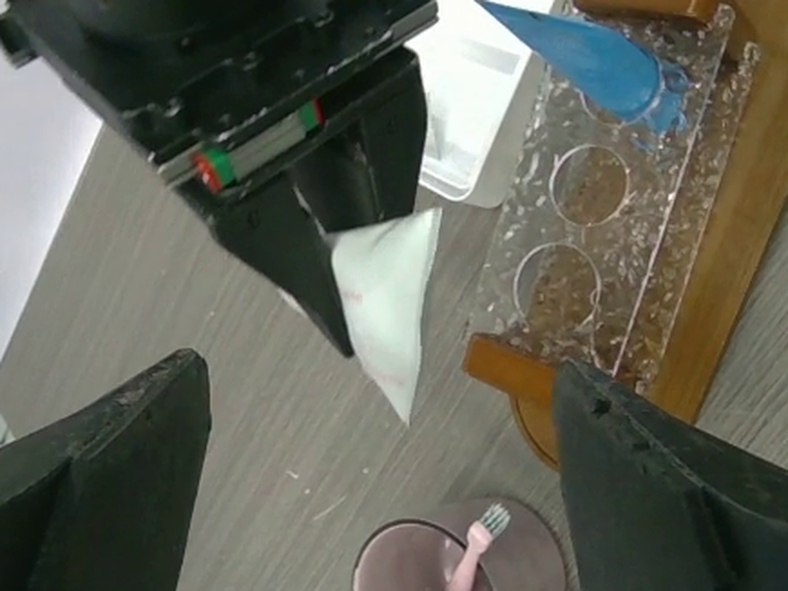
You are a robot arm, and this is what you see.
Robot self-check: advance 3 inches in gripper direction; still short of the pink toothbrush at (479, 539)?
no
how much do we shift the wrist sideways to center the fingers on the pink toothbrush at (479, 539)
right: 1.6 inches
